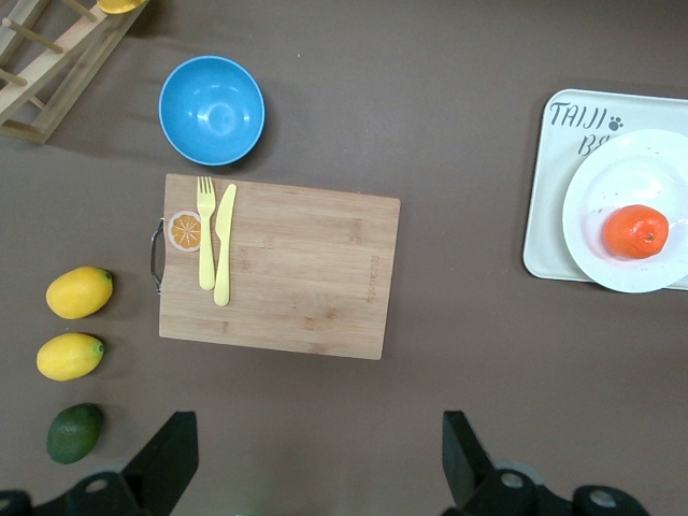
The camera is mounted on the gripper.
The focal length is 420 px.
I'm about to grab the dark green fruit. How wide is it? Give it in cm. No need to be exact. Just the number.

7

How far into the scene is the plate near (x=639, y=167), counting from the camera? Give it in cm. No need to be exact. Just the number.

59

